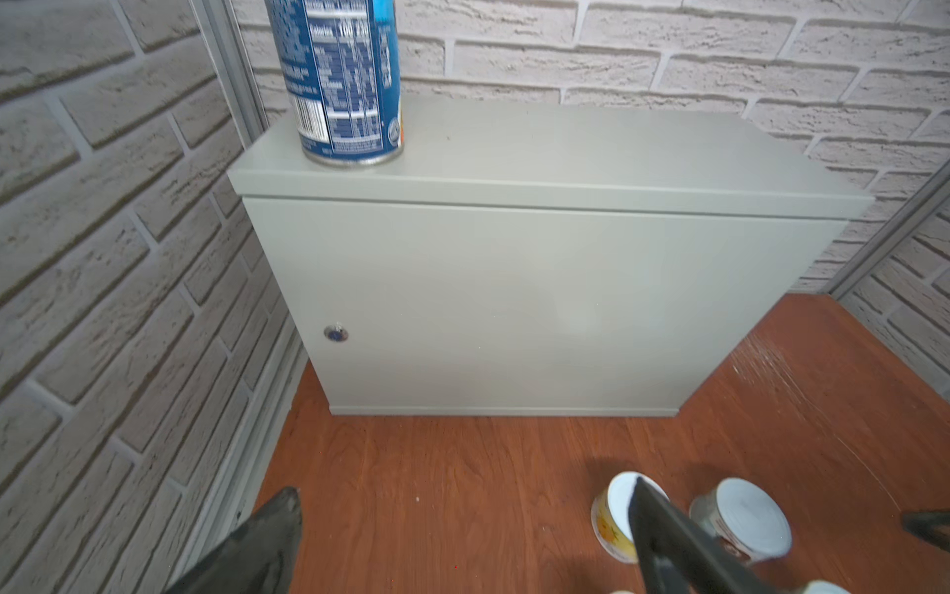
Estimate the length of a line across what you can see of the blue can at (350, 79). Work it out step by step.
Physical size ≈ 7.8 cm
Endpoints: (285, 84), (398, 77)
Size in the image = sqrt((398 - 285)^2 + (84 - 77)^2) = 113 px
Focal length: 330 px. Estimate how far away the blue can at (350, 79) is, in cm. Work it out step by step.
Distance = focal length * physical size / size in the image = 330 * 7.8 / 113 = 22.8 cm
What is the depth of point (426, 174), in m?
0.27
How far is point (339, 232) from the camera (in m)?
0.29
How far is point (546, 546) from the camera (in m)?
0.41
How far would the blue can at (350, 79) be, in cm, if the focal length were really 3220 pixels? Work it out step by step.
Distance = focal length * physical size / size in the image = 3220 * 7.8 / 113 = 222.3 cm
